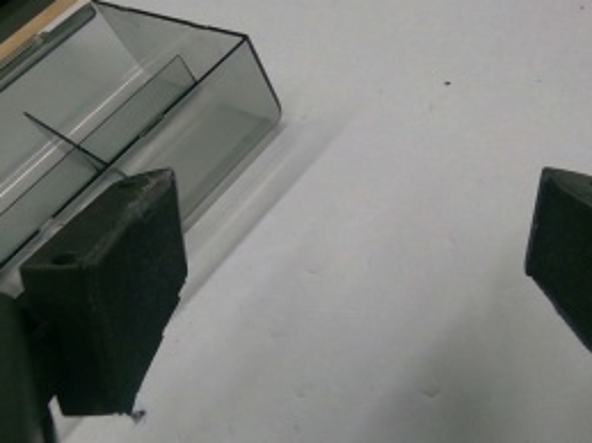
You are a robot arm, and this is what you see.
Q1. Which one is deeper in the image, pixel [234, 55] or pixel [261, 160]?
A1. That's pixel [261, 160].

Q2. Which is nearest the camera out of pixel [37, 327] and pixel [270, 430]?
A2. Pixel [37, 327], I think.

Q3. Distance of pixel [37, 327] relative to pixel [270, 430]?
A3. approx 8 centimeters

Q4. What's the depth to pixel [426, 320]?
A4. I'd estimate 14 centimeters.

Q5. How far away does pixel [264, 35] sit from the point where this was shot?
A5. Approximately 26 centimeters.

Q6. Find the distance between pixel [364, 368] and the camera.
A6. Depth: 14 centimeters.

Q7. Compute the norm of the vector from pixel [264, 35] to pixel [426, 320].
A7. roughly 18 centimeters

